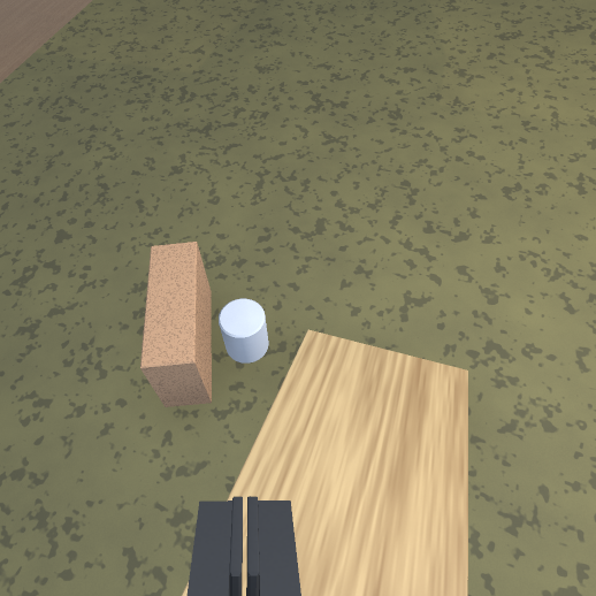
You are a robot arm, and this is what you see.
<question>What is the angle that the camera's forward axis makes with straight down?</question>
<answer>35 degrees</answer>
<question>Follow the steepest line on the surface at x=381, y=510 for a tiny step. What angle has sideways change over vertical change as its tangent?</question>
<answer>67 degrees</answer>
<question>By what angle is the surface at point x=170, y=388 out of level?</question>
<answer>90 degrees</answer>
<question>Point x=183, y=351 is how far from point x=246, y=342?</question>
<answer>1.9 inches</answer>
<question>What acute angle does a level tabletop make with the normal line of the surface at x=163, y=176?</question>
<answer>90 degrees</answer>
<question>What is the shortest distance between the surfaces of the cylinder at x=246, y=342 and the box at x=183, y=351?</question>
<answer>0.4 inches</answer>
